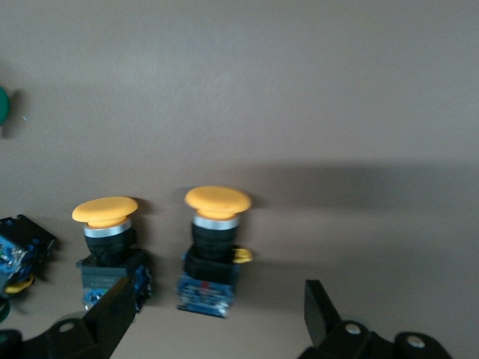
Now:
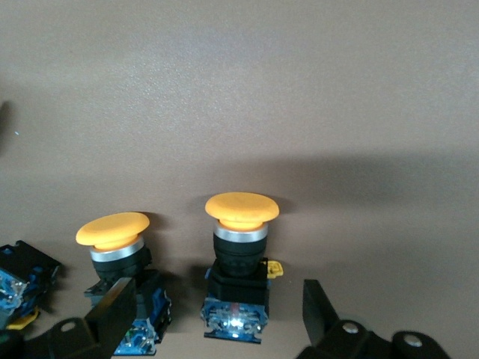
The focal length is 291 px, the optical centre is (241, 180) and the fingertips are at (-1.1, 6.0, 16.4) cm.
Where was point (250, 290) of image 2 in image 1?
[219, 272]
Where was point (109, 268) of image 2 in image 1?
[99, 243]
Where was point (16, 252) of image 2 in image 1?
[16, 224]
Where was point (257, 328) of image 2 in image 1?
[223, 304]
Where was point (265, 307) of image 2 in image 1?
[231, 287]
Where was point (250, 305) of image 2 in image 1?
[218, 284]
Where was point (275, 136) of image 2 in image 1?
[257, 139]
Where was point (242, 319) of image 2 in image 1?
[211, 296]
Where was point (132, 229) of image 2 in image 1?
[122, 212]
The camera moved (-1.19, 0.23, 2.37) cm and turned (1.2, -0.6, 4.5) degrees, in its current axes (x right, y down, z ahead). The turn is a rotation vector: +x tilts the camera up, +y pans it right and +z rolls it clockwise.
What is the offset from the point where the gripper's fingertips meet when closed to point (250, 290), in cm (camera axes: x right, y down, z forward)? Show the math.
Same point in image 1: (219, 272)
Lens distortion: small
With the camera's turn undone = (219, 272) rotated by (-1.2, 0.6, -4.5) degrees = (229, 280)
Parallax in x = 229 - 250 = -21 px
Pixels from centre = 229 - 241 = -12 px
Depth = (focal length * move right - pixels from centre * move ahead) / parallax = (291 * (-1.19) - (-12) * 2.37) / (-21) = (-346.29 - (-28.44)) / (-21) = -317.85 / (-21) = 15.1 cm
Right of the camera = (x - centre x) * depth / focal length = (250 - 241) * 15.1 / 291 = 0.5 cm
Down from the camera = (y - centre y) * depth / focal length = (290 - 180) * 15.1 / 291 = 5.7 cm
From the fingertips = (right, down, depth) - fingertips = (0.5, 5.7, 15.1) - (-1.1, 6.0, 16.4) = (1.6, -0.3, -1.3) cm
Would closing now pinch that exact spot? yes
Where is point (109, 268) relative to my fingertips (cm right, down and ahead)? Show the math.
Same point in image 1: (99, 243)
Lens distortion: small
With the camera's turn undone = (99, 243) rotated by (-1.2, 0.6, -4.5) degrees = (108, 260)
Parallax in y = 260 - 268 = -8 px, too small to triangulate
Depth: about 15.8 cm
Right of the camera = (x - centre x) * depth / focal length = (109 - 241) * 15.8 / 291 = -7.2 cm
Down from the camera = (y - centre y) * depth / focal length = (268 - 180) * 15.8 / 291 = 4.8 cm
From the fingertips = (right, down, depth) - fingertips = (-7.2, 4.8, 15.8) - (-1.1, 6.0, 16.4) = (-6.1, -1.2, -0.6) cm
Would closing now pinch that exact spot? no
